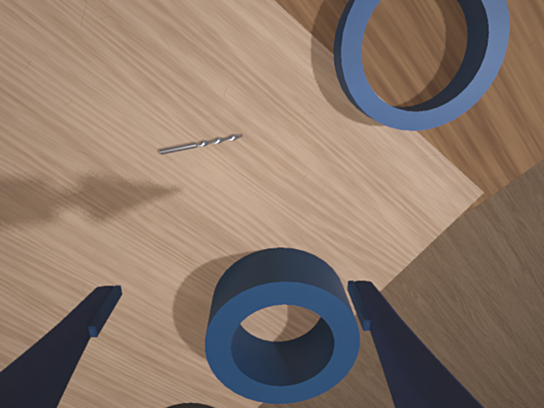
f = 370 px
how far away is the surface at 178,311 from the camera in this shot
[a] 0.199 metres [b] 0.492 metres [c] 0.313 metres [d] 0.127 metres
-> [c]
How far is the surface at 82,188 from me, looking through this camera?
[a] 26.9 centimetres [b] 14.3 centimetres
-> [a]
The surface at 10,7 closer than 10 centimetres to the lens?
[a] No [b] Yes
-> [a]
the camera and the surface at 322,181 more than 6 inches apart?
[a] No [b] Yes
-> [b]
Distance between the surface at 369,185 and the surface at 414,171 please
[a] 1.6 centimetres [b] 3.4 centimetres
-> [b]
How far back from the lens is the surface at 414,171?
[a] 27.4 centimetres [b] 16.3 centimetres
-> [a]
